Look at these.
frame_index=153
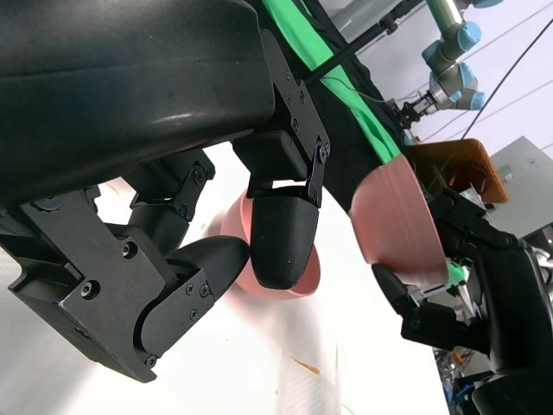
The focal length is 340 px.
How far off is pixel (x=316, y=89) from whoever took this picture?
Roughly 81.6 centimeters from the viewpoint.
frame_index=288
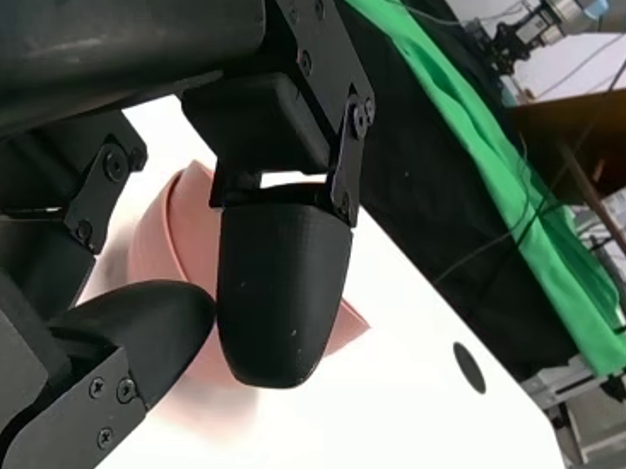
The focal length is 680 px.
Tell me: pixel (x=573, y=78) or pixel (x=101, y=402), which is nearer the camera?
Pixel (x=101, y=402) is closest.
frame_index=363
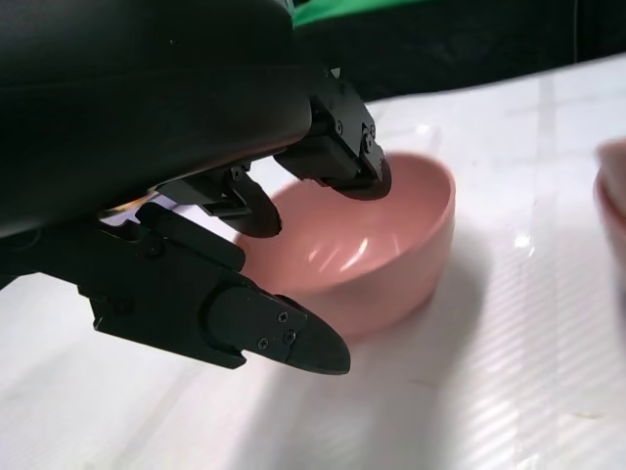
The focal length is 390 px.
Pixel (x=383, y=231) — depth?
24.9 centimeters or so.
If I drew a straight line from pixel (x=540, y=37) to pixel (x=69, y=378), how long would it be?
About 68.6 centimeters apart.
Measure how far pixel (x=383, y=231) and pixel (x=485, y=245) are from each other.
The distance is about 6.2 centimeters.
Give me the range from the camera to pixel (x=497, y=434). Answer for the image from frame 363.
The camera is 13.4 centimeters from pixel (x=497, y=434).
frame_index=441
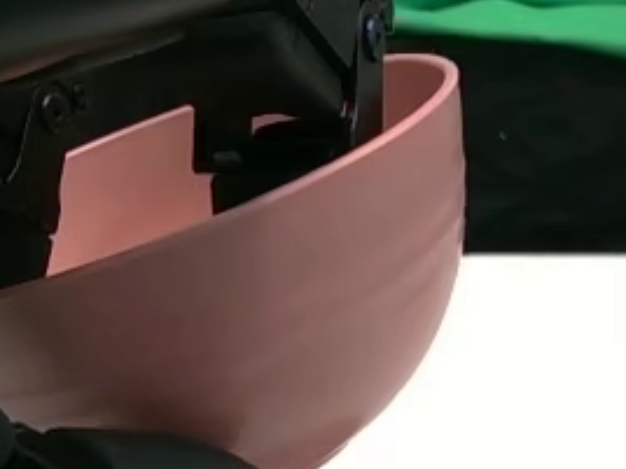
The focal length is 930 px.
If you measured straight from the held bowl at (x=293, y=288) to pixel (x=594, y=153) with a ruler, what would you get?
About 75.1 centimeters, straight-line.
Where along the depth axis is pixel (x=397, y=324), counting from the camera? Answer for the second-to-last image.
It's roughly 19.2 centimeters from the lens.
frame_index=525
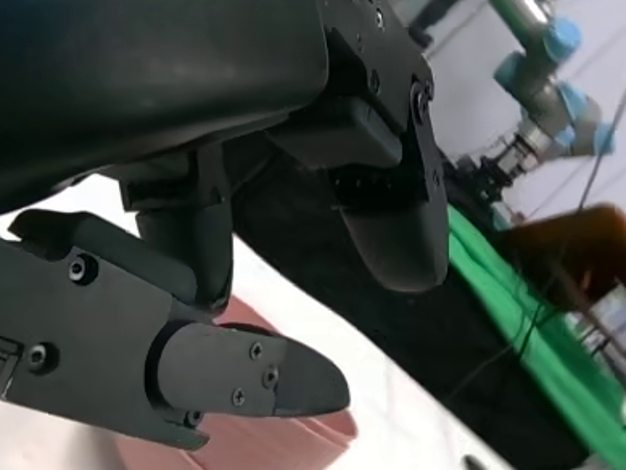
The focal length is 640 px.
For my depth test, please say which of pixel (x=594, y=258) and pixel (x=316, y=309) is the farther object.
Pixel (x=594, y=258), it's more distant.
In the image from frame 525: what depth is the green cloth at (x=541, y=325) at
104.2 centimeters from the camera.
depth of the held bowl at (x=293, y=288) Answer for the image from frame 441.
It's about 12.8 centimeters away.
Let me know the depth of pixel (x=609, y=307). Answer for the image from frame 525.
Depth: 103.2 centimeters.
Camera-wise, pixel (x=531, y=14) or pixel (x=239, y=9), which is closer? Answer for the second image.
Pixel (x=239, y=9) is closer to the camera.
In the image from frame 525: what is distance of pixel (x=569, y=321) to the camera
About 126.4 centimeters.
